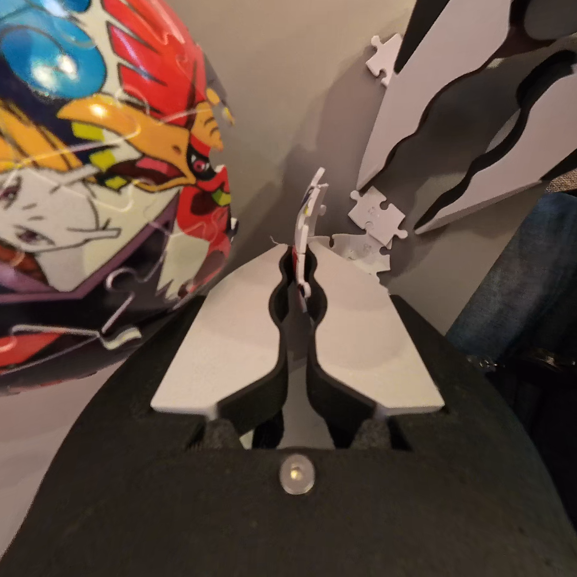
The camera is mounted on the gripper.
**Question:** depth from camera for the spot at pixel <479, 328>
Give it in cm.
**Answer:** 24.3cm.

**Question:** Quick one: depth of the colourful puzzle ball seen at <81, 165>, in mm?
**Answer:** 51mm.

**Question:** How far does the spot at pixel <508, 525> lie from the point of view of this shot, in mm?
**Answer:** 45mm.

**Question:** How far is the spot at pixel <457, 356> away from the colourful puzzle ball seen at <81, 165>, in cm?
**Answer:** 9.0cm.

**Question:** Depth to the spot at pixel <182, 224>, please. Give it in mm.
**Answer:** 68mm.

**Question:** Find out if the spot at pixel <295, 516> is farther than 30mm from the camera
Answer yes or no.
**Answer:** Yes.

